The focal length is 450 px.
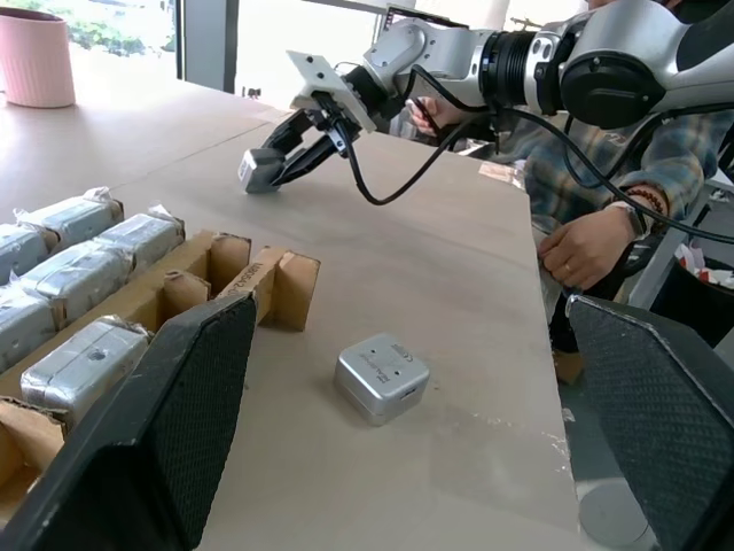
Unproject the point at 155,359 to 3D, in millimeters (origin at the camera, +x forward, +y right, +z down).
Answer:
(69, -32, 12)

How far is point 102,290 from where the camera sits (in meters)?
0.224

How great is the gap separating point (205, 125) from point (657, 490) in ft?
2.062

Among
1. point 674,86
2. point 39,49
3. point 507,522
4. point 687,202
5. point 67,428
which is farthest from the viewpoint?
point 687,202

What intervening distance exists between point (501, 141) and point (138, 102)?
0.828m

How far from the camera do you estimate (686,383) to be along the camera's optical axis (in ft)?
0.213

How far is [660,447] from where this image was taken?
0.070 metres

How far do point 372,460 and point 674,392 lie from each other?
0.565 ft

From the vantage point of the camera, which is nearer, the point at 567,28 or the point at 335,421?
the point at 335,421

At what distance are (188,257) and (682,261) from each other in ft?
4.448

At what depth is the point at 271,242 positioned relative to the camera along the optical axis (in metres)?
0.372

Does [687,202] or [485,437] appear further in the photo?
[687,202]

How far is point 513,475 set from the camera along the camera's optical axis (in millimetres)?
227

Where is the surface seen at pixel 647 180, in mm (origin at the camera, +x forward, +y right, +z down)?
(711, 446, -155)

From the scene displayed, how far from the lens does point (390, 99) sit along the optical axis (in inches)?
16.00

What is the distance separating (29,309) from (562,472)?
0.870 ft

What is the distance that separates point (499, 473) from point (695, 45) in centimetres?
28.9

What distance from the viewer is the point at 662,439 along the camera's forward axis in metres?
0.070

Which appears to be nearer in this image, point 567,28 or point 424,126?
point 567,28

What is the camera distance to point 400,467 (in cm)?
21.8

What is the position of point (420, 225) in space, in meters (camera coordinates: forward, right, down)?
(0.456, 0.054, -0.053)

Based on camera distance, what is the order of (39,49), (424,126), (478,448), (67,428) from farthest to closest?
(424,126) > (39,49) > (478,448) > (67,428)

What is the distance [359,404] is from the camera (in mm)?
240
